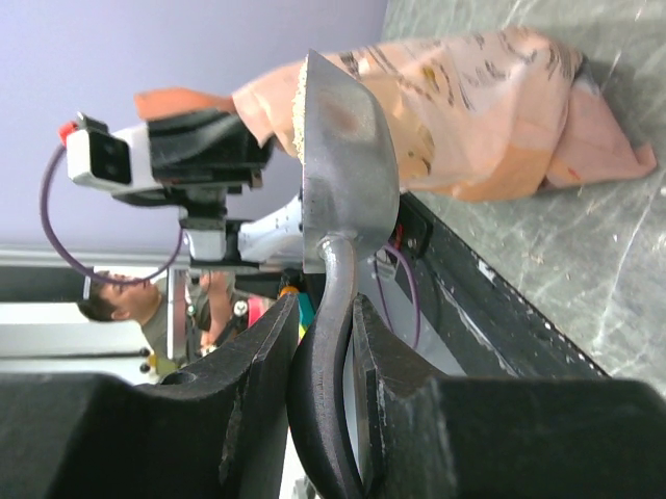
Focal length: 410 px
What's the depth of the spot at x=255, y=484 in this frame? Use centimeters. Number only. 7.0
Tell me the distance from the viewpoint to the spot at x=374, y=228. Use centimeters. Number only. 16.4
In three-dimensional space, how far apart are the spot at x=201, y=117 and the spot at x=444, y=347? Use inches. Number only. 14.5
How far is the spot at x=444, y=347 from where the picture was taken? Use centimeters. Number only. 49.6
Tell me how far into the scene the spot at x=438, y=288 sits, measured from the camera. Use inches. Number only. 20.2
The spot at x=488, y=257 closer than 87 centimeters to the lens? yes
